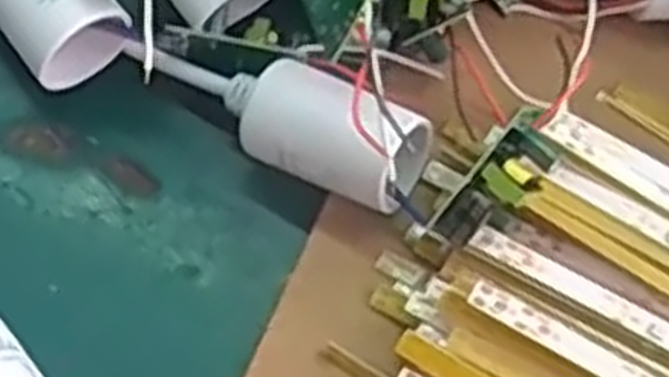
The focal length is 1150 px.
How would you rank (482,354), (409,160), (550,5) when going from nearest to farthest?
(482,354)
(409,160)
(550,5)

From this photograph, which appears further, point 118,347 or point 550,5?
point 550,5

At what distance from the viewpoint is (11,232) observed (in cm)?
29.9

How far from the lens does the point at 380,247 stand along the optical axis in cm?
29.9

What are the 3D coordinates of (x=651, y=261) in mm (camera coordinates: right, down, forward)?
(76, 17, 282)

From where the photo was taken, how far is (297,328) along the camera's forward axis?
289 millimetres

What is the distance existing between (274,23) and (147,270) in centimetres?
7.8

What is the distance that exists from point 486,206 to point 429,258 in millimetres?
30

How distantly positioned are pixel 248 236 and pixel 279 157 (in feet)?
0.08

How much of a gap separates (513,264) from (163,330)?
0.09m

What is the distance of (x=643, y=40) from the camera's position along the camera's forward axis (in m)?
0.33

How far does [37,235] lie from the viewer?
298mm

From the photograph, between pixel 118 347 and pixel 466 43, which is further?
pixel 466 43

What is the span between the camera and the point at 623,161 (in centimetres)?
29.1

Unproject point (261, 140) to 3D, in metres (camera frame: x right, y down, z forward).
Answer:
(-0.019, -0.012, 0.294)

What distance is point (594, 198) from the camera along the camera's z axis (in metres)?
0.28

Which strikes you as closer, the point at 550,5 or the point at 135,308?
the point at 135,308

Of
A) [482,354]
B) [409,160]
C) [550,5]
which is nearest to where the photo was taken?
[482,354]

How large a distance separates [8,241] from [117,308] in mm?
36

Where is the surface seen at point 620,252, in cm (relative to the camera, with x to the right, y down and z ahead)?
(6.9, 1.5, 28.3)

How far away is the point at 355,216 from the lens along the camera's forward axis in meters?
0.30

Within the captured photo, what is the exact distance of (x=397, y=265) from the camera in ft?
0.97

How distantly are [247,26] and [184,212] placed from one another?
54 millimetres
